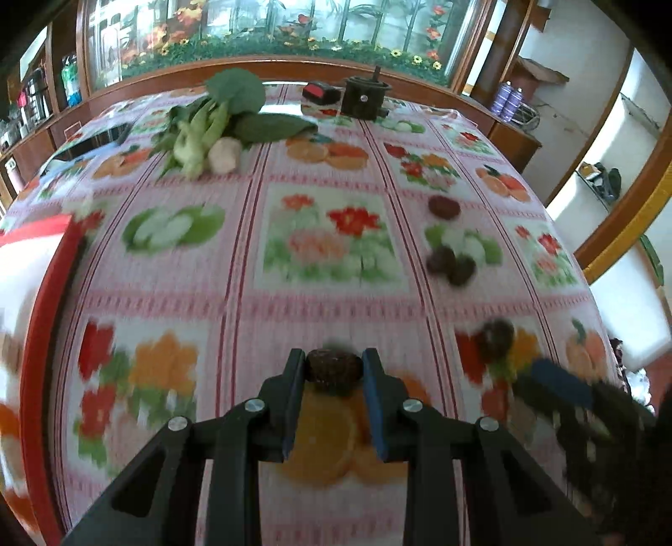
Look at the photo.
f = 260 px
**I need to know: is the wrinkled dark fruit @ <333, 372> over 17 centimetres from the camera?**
no

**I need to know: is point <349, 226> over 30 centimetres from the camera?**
no

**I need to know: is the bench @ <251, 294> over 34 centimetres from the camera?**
no

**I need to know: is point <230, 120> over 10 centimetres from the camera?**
yes

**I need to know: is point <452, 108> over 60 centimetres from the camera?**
yes

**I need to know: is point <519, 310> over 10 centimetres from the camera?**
yes

